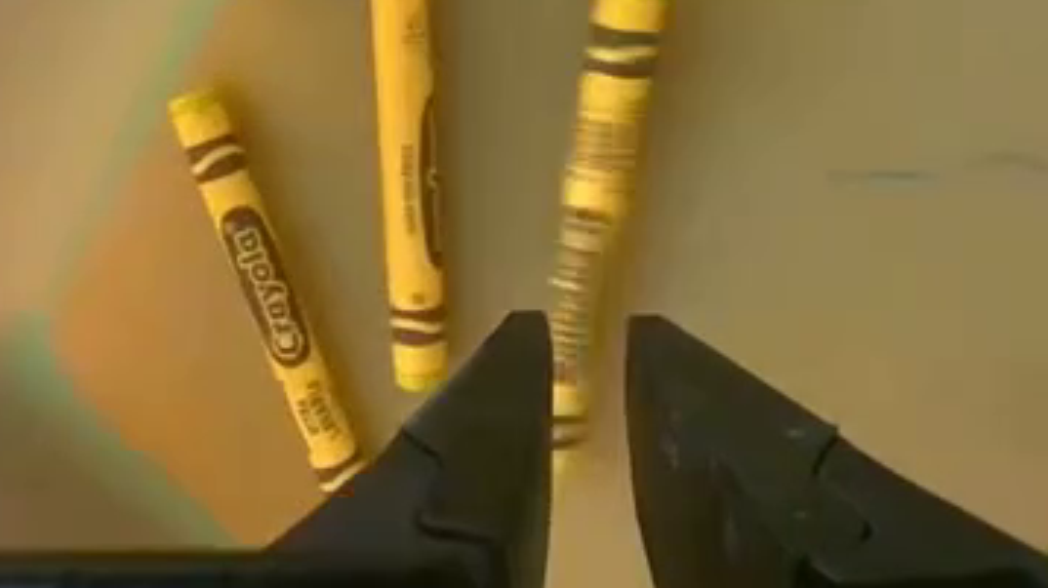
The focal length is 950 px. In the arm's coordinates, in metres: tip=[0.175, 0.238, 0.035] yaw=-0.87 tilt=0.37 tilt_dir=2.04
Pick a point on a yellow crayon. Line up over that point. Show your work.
Yellow crayon: pixel (604, 136)
Where the gripper would land: (658, 257)
Gap right in the picture ≈ -0.008 m
Gap up in the picture ≈ 0.020 m
Picture right, in the arm's axes = (cos(yaw), sin(yaw)) = (cos(-0.87), sin(-0.87)) = (0.645, -0.764)
Picture up, in the arm's axes = (-sin(yaw), cos(yaw)) = (0.764, 0.645)
Move = gap right × picture right + gap up × picture up = -0.008 × (0.645, -0.764) + 0.020 × (0.764, 0.645) = (0.010, 0.019) m
New position = tip + move = (0.175, 0.238) + (0.010, 0.019) = (0.185, 0.257) m
Distance to move = √(0.010² + 0.019²) = 0.021 m
Lined up before moving (within 0.02 m)? 0.021 ≥ 0.02, so no
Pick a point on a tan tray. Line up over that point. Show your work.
Tan tray: pixel (964, 4)
Where the gripper would land: (658, 257)
Gap right in the picture ≈ 0.037 m
Gap up in the picture ≈ 0.039 m
Picture right, in the arm's axes = (cos(yaw), sin(yaw)) = (cos(-0.87), sin(-0.87)) = (0.645, -0.764)
Picture up, in the arm's axes = (-sin(yaw), cos(yaw)) = (0.764, 0.645)
Move = gap right × picture right + gap up × picture up = 0.037 × (0.645, -0.764) + 0.039 × (0.764, 0.645) = (0.054, -0.003) m
New position = tip + move = (0.175, 0.238) + (0.054, -0.003) = (0.229, 0.235) m
Distance to move = √(0.054² + (-0.003)²) = 0.054 m
Lined up before moving (within 0.02 m)? 0.054 ≥ 0.02, so no
